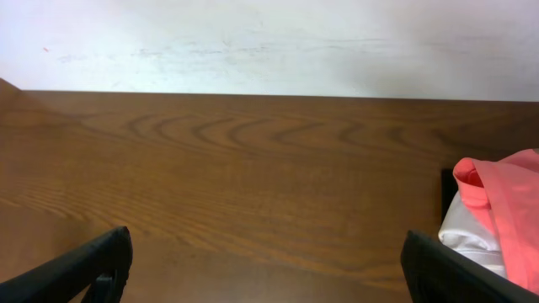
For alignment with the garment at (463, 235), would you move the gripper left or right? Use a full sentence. Relative to my fingers, the garment at (463, 235) is on my right.
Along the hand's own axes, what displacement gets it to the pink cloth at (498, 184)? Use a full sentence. It's 265 mm to the right, 94 mm down and 197 mm forward.
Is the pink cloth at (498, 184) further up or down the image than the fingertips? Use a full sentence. In the image, the pink cloth at (498, 184) appears further up.
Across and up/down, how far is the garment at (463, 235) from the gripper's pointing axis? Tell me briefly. Shift 235 mm to the right and 157 mm down.
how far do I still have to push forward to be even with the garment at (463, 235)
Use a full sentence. For the fingertips to be even with the garment at (463, 235), the arm must advance 184 mm.
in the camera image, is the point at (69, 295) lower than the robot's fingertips Yes.
